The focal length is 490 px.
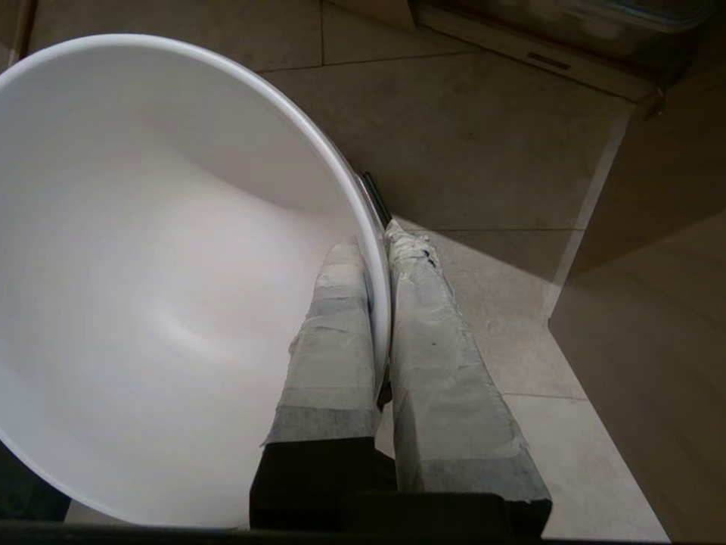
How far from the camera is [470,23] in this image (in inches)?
32.88

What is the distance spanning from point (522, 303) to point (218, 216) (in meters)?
0.91

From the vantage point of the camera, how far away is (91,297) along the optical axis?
154 mm

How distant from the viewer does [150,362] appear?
0.16 m

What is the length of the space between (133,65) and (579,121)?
948mm

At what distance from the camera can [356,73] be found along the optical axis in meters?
0.98

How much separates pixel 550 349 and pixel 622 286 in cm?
37.0

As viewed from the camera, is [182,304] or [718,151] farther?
[718,151]

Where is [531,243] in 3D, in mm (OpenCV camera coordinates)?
(324, -56, 967)

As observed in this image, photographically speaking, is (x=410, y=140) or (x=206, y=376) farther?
(x=410, y=140)

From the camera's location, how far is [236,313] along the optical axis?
168mm

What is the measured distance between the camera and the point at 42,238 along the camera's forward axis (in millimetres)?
141

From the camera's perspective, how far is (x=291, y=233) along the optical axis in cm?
15.8

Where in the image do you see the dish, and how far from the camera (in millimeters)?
(137, 303), 162 millimeters

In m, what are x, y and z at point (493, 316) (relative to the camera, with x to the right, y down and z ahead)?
(0.262, 0.090, 1.004)

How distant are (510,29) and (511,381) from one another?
0.66 m

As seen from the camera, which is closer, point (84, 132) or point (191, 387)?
point (84, 132)

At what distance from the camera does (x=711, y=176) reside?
51.0cm
